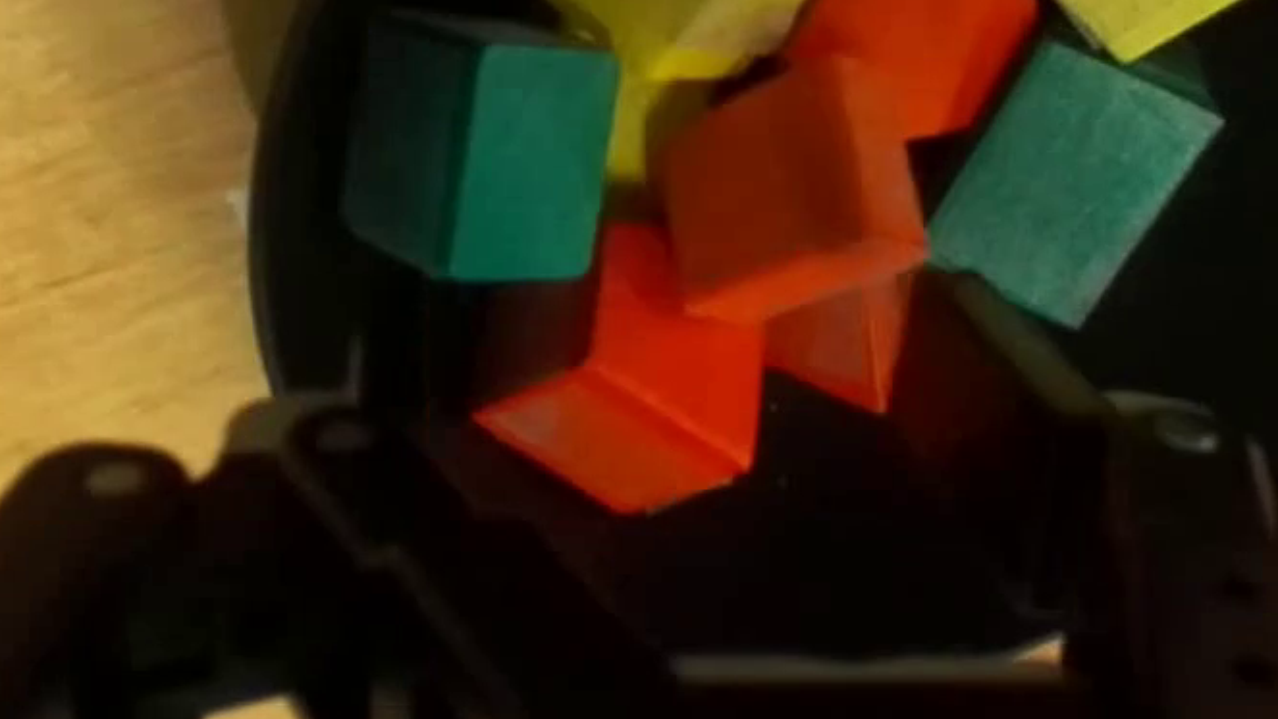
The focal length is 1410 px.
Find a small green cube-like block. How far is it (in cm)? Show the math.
Location: (484, 99)
Endpoints: (352, 136), (604, 167)
Span in pixels = sqrt((604 - 352)^2 + (167 - 136)^2) = 254 px
Actual span: about 3.6 cm
Distance = focal length * actual span / span in pixels = 1410 * 3.6 / 254 = 20.0 cm
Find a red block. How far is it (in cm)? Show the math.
Location: (631, 423)
Endpoints: (586, 339), (751, 456)
Span in pixels = sqrt((751 - 586)^2 + (456 - 339)^2) = 202 px
Actual span: about 3.1 cm
Distance = focal length * actual span / span in pixels = 1410 * 3.1 / 202 = 21.6 cm
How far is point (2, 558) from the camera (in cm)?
10.4
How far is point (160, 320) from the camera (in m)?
0.252
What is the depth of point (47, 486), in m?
0.113
